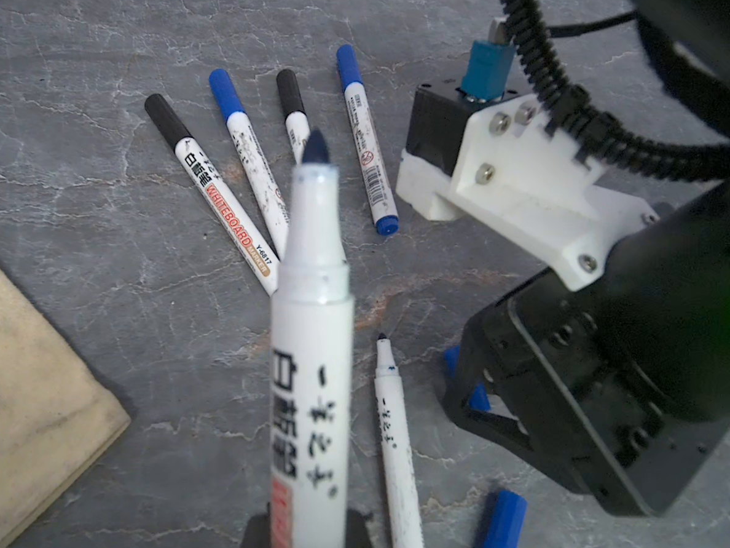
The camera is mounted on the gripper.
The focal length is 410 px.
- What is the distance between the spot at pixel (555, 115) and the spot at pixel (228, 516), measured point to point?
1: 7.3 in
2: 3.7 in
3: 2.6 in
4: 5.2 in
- 1: 7.3 in
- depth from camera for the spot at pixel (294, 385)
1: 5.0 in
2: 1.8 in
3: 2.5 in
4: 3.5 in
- 3: 2.5 in
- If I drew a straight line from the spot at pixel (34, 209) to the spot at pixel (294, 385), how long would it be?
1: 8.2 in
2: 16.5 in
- 1: 8.2 in
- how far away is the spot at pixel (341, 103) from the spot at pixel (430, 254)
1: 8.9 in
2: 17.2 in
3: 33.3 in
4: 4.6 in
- 4: 4.6 in
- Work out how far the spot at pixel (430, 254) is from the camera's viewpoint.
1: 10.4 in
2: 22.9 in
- 1: 10.4 in
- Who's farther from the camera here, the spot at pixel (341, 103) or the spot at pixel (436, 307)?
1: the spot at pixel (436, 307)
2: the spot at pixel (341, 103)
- 2: the spot at pixel (341, 103)
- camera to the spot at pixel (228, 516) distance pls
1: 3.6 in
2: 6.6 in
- 2: 6.6 in
